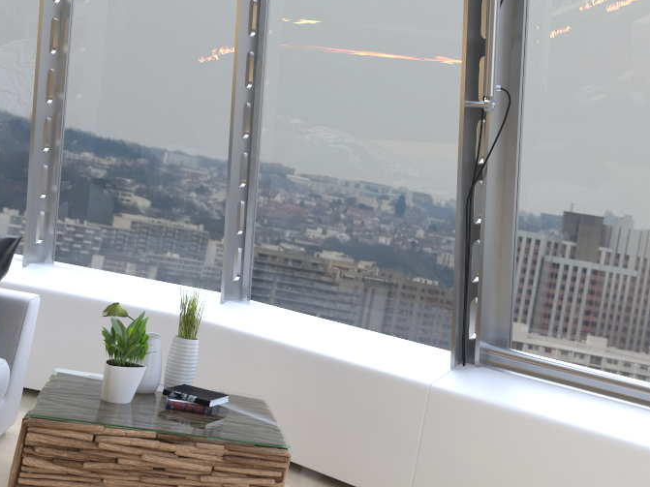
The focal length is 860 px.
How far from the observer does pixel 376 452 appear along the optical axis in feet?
13.7

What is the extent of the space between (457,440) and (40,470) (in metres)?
1.80

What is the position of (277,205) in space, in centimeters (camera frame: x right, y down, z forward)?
(-28, -23, 516)

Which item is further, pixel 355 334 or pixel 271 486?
pixel 355 334

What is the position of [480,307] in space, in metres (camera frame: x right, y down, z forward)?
(0.75, 0.31, 4.14)

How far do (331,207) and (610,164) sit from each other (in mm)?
1656

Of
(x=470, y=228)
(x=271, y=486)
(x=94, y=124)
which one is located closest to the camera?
(x=271, y=486)

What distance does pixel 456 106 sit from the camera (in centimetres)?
427

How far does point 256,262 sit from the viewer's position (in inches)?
211

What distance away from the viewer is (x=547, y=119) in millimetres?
3983

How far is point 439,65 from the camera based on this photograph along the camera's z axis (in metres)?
4.29

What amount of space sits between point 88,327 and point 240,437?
203cm

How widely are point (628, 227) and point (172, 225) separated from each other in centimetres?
281

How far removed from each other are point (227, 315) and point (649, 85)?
2636 mm

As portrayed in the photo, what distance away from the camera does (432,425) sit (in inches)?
158

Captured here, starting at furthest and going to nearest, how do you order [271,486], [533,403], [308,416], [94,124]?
1. [94,124]
2. [308,416]
3. [533,403]
4. [271,486]

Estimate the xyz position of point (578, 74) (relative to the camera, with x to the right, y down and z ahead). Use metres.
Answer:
(1.16, -0.77, 3.85)

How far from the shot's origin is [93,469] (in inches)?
124

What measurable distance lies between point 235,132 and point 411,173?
108cm

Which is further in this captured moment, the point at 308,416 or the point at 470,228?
the point at 308,416

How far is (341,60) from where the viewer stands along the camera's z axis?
4670 millimetres

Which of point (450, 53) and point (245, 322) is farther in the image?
point (245, 322)

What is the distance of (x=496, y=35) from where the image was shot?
148 inches
